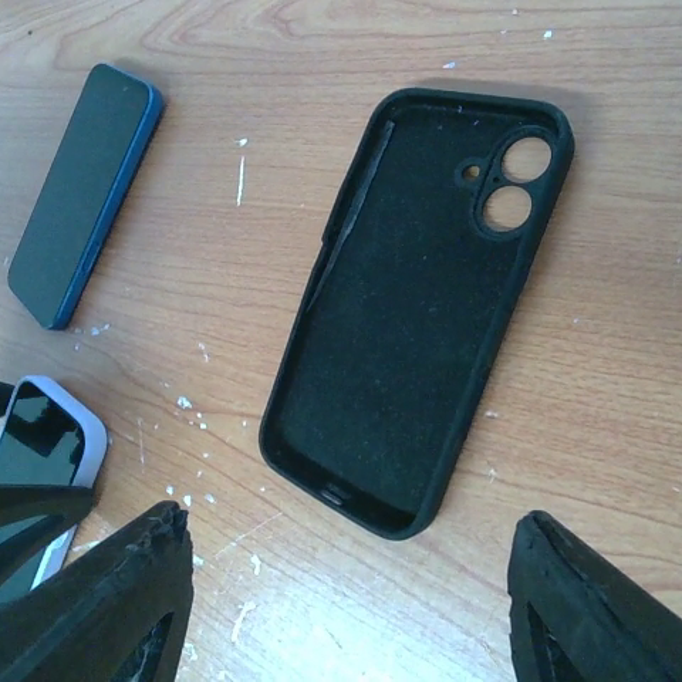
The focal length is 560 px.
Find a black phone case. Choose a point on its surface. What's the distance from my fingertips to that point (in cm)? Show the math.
Where the fingertips would meet: at (354, 527), depth ≈ 9.6 cm
Black phone case: at (414, 287), depth ≈ 19.7 cm
Ahead = object depth - fingertip depth = 19.7 - 9.6 = 10.1 cm
Right of the fingertips ≈ 2.3 cm
Down from the fingertips ≈ -5.1 cm
Straight-line distance = √(ahead² + right² + down²) = √(10.1² + 2.3² + (-5.1)²) = 11.5 cm
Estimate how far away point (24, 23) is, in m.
0.394
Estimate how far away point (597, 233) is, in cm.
17.2
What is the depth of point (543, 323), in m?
0.177
